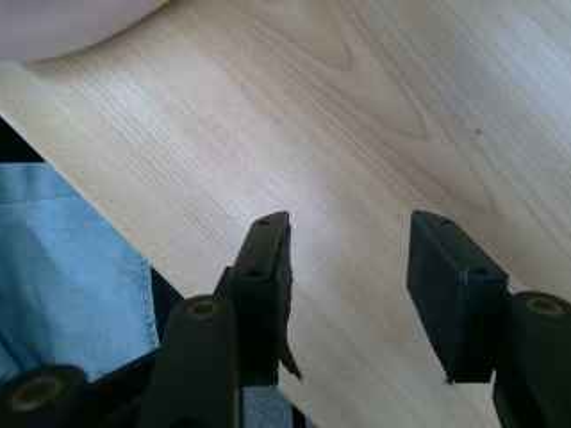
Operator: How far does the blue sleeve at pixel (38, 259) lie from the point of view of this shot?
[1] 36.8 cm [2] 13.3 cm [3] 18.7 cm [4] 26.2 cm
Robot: [4] 26.2 cm
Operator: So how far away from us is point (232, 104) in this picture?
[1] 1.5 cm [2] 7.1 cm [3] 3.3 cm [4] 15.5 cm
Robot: [4] 15.5 cm
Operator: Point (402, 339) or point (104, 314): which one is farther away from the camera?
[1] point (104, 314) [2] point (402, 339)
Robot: [1] point (104, 314)
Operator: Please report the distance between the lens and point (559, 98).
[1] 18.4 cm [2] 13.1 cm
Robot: [2] 13.1 cm
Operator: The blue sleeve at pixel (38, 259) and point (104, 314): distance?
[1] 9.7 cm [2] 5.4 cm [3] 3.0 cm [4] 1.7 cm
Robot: [2] 5.4 cm
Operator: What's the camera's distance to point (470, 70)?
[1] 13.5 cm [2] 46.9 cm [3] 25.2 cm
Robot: [1] 13.5 cm
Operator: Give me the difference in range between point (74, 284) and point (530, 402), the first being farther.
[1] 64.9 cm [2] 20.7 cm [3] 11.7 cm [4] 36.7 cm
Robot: [2] 20.7 cm
